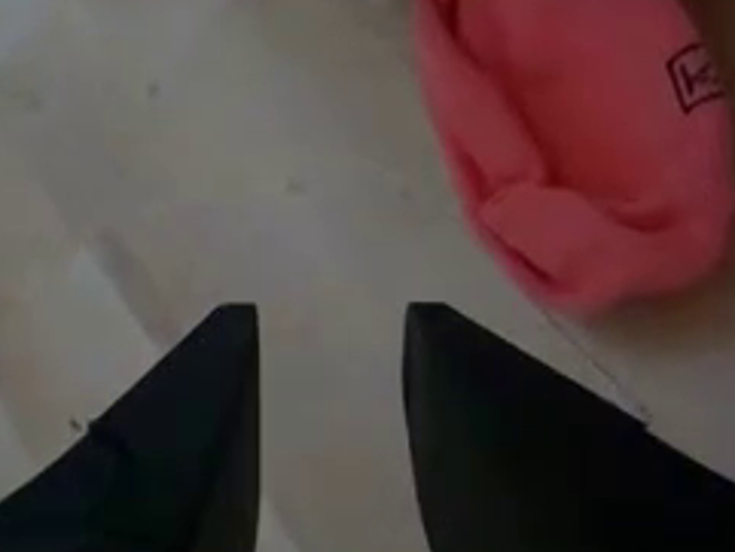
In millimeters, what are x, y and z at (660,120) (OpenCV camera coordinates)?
(46, -25, 161)

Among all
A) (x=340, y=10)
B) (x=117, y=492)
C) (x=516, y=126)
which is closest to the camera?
(x=117, y=492)

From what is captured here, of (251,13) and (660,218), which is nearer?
(660,218)

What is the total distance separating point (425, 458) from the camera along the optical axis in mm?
99

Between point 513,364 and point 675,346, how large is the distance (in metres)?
0.09

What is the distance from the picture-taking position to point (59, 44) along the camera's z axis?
0.27m

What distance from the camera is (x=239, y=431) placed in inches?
3.19

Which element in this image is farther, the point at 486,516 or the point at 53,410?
the point at 53,410

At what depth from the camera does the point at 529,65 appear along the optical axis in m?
0.18

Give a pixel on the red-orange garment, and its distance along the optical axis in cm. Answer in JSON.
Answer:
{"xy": [590, 77], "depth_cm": 17.1}

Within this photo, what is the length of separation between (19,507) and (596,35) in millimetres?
134

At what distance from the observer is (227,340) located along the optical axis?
0.309 ft

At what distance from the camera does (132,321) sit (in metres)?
0.23

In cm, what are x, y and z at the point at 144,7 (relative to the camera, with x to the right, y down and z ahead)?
(-6.1, -7.4, 26.1)

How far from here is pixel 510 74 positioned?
18.5 centimetres

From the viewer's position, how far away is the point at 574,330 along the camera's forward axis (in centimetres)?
18.6

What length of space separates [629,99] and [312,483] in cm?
9.5
